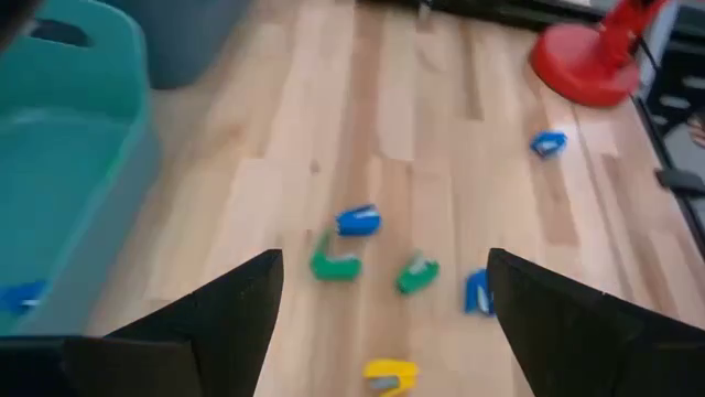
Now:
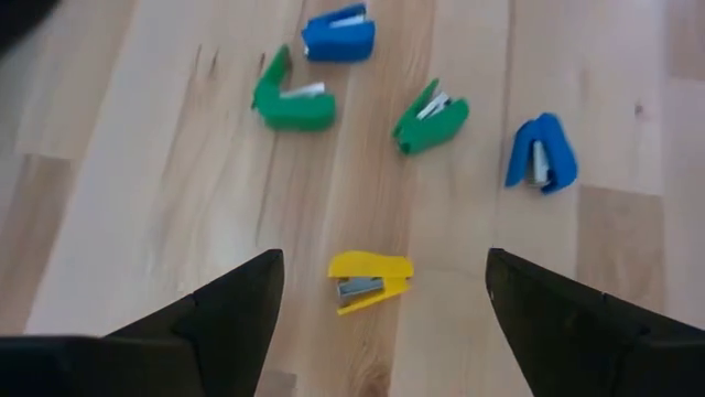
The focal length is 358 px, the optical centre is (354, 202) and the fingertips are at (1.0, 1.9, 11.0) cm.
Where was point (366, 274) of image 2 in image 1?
[388, 374]
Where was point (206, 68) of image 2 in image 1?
[273, 240]
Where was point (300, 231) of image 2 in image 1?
[341, 346]
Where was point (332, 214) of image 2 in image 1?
[361, 334]
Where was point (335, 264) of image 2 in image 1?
[369, 367]
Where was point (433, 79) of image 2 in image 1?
[417, 249]
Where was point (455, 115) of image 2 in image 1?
[431, 270]
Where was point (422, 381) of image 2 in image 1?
out of view
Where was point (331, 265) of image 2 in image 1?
[365, 368]
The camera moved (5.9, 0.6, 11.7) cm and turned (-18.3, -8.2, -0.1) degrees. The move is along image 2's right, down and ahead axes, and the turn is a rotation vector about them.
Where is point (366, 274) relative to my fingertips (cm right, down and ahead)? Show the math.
Same point in image 1: (388, 374)
Lens distortion: small
Without the rotation = (388, 374) rotated by (18.3, 8.2, 0.1) degrees = (435, 250)
Parallax in x = 435 - 366 = 69 px
Pixels from centre = 435 - 354 = 81 px
Depth = (focal length × move right - pixels from centre × move ahead) / parallax = (358 × 5.9 - 81 × 11.7) / 69 = (2112.2 - 947.7) / 69 = 1164.5 / 69 = 16.9 cm
Right of the camera = (x - centre x) × depth / focal length = (366 - 354) × 16.9 / 358 = 0.6 cm
Down from the camera = (y - centre y) × depth / focal length = (274 - 202) × 16.9 / 358 = 3.4 cm
Offset = (right, down, depth) - fingertips = (0.6, 3.4, 16.9) - (1.0, 1.9, 11.0) = (-0.4, 1.5, 5.9) cm
Would the fingertips close on that exact spot? no
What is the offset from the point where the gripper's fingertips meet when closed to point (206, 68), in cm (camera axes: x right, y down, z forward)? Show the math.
Same point in image 1: (273, 240)
Lens distortion: small
Without the rotation = (273, 240) rotated by (18.3, 8.2, 0.1) degrees = (325, 124)
Parallax in x = 325 - 206 = 119 px
Pixels from centre = 325 - 354 = -29 px
Depth = (focal length × move right - pixels from centre × move ahead) / parallax = (358 × 5.9 - (-29) × 11.7) / 119 = (2112.2 - (-339.3)) / 119 = 2451.5 / 119 = 20.6 cm
Right of the camera = (x - centre x) × depth / focal length = (206 - 354) × 20.6 / 358 = -8.5 cm
Down from the camera = (y - centre y) × depth / focal length = (68 - 202) × 20.6 / 358 = -7.7 cm
Offset = (right, down, depth) - fingertips = (-8.5, -7.7, 20.6) - (1.0, 1.9, 11.0) = (-9.5, -9.6, 9.6) cm
Would the fingertips close on that exact spot? no
